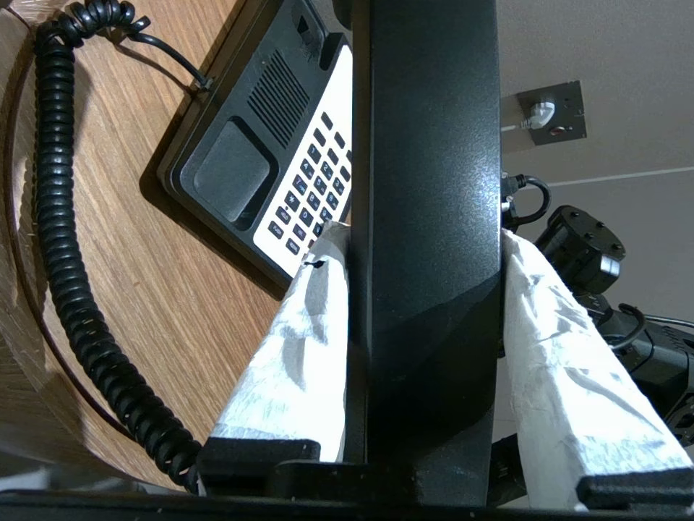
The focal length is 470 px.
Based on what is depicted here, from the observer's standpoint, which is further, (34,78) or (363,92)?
(34,78)

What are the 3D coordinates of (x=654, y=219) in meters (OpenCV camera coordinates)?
(0.582, -0.077, 0.848)

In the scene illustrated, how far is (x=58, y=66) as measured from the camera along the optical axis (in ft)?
0.805

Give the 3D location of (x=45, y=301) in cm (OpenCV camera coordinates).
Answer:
(-14.8, 2.0, 24.3)

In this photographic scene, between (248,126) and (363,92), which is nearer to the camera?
(363,92)

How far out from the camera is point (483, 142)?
99 millimetres

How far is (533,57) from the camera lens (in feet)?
1.988

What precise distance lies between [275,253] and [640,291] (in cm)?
74.7

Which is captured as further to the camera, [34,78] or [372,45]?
[34,78]

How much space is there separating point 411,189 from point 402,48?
30 mm

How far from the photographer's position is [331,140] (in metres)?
0.390

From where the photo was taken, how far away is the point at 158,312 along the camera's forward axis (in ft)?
1.011

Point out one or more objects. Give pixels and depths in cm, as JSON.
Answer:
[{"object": "black phone handset", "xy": [424, 181], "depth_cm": 9.8}]

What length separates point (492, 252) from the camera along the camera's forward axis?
9.7 centimetres

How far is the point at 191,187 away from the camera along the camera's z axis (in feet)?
0.934

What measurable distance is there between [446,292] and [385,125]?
0.122 feet

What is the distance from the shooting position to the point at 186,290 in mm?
323
